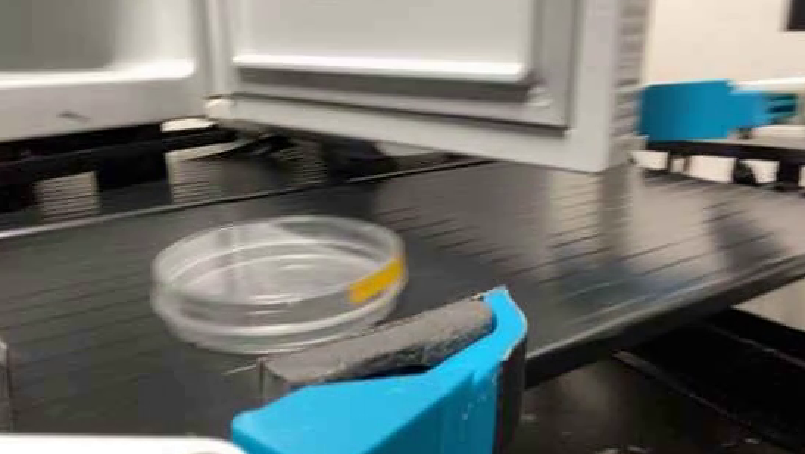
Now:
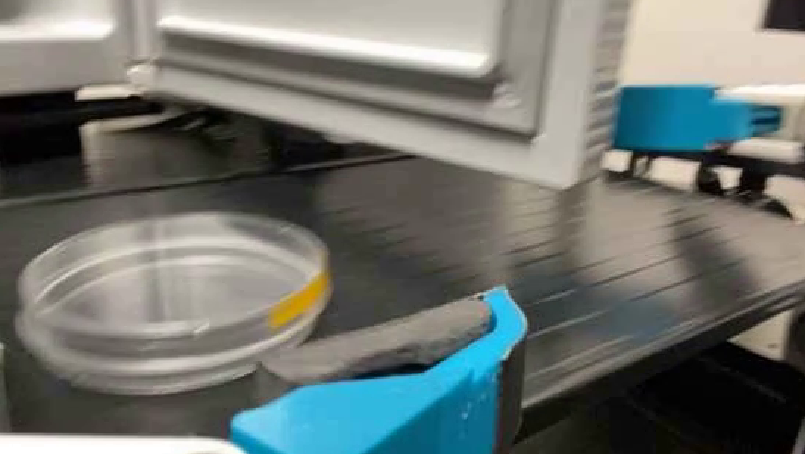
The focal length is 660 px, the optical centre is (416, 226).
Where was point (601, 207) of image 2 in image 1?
[639, 197]
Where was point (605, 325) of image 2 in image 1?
[636, 286]
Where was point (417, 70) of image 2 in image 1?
[461, 81]
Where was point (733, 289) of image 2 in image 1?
[756, 257]
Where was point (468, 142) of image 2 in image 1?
[509, 140]
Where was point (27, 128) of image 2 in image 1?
[125, 157]
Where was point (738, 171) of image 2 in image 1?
[773, 165]
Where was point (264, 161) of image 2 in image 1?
[328, 176]
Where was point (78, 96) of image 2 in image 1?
[164, 128]
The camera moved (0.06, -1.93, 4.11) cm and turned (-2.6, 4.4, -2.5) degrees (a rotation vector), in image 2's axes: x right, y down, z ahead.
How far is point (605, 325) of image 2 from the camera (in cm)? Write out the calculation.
Same point in image 1: (636, 286)
Lens distortion: small
Corrected for the turn = (636, 286) rotated by (2.6, -4.4, 2.5) degrees = (578, 263)
Shift in y = 263 - 325 = -62 px
Pixels from centre = 263 - 226 = 37 px
Depth = (focal length * move down - pixels from centre * move ahead) / shift = (660 * (-1.93) - 37 * 4.11) / (-62) = (-1273.8 - 152.07) / (-62) = -1425.87 / (-62) = 23.0 cm
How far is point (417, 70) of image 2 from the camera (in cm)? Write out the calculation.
Same point in image 1: (461, 81)
Lens distortion: small
Corrected for the turn = (461, 81) rotated by (2.6, -4.4, 2.5) degrees = (417, 51)
Shift in y = 51 - 70 = -19 px
Pixels from centre = 51 - 226 = -175 px
Depth = (focal length * move down - pixels from centre * move ahead) / shift = (660 * (-1.93) - (-175) * 4.11) / (-19) = (-1273.8 - (-719.25)) / (-19) = -554.55 / (-19) = 29.2 cm
